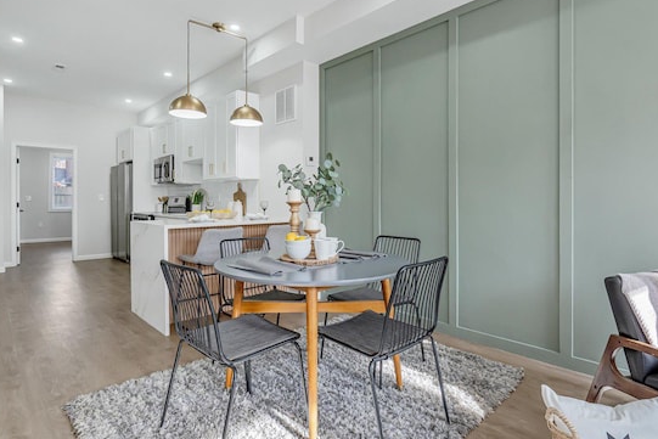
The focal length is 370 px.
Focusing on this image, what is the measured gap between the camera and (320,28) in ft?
11.5

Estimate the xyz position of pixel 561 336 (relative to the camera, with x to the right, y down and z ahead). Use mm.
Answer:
(1538, 776, 2530)

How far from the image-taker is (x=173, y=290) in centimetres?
165

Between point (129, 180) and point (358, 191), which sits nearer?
point (358, 191)

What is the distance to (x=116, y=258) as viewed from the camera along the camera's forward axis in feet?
22.6

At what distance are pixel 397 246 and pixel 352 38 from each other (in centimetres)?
202

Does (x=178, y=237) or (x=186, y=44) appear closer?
(x=178, y=237)

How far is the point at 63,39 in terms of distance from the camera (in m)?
4.06

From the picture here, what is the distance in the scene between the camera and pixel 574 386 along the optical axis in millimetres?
2305

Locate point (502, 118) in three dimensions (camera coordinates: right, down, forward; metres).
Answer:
(1.28, -0.75, 2.81)

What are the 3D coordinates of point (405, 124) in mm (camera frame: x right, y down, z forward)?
(691, -863, 3417)

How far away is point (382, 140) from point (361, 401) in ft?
7.84

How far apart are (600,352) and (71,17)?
17.1 ft

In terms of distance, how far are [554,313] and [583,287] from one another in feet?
0.85

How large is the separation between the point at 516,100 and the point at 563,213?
87 cm

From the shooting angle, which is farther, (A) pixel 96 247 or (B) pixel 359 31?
(A) pixel 96 247

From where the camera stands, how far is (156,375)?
89.9 inches

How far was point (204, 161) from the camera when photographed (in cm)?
522

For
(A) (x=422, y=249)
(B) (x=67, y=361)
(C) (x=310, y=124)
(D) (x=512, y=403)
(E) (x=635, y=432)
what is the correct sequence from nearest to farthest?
1. (E) (x=635, y=432)
2. (D) (x=512, y=403)
3. (B) (x=67, y=361)
4. (A) (x=422, y=249)
5. (C) (x=310, y=124)

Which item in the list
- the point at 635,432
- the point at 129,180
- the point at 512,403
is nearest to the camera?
the point at 635,432

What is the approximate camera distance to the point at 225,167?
4.77m

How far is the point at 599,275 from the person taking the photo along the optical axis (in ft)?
7.89

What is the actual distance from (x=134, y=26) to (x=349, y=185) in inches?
109
